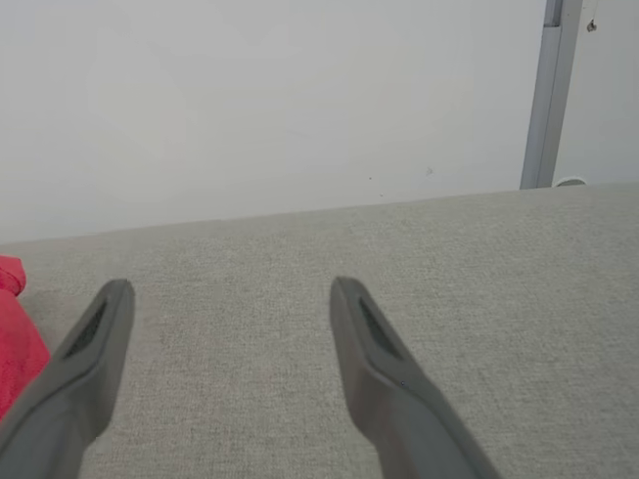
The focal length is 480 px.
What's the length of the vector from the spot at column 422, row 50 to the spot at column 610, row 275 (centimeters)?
30.0 centimeters

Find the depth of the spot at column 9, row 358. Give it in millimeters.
197 millimeters

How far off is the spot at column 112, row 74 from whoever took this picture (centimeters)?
48.0 centimeters

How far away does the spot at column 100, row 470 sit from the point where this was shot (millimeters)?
202 millimeters

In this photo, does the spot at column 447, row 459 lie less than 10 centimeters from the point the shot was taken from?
Yes

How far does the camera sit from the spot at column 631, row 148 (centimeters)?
67.4 centimeters

